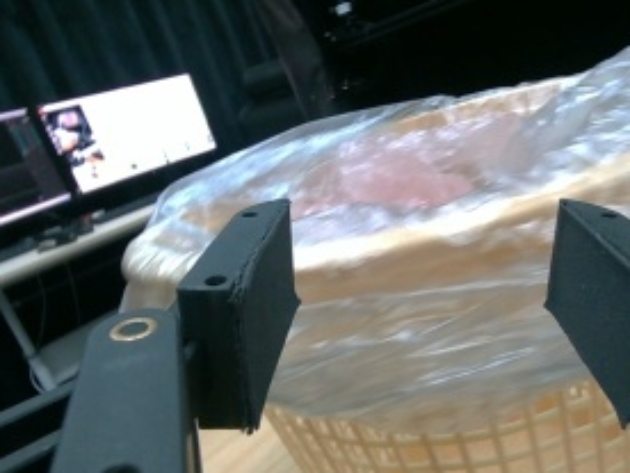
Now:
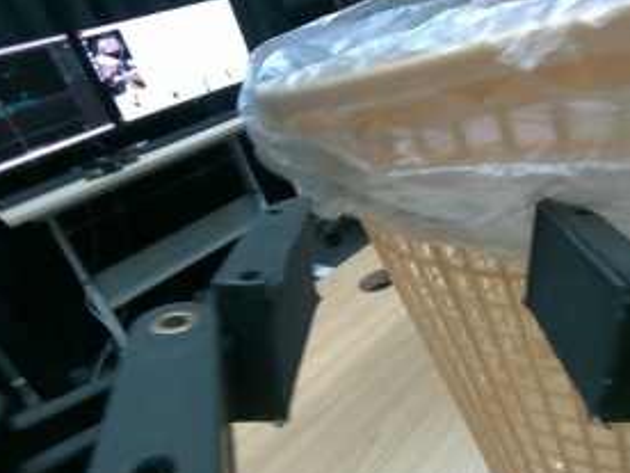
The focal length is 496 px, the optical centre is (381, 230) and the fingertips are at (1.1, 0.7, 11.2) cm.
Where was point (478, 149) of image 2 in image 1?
[300, 276]
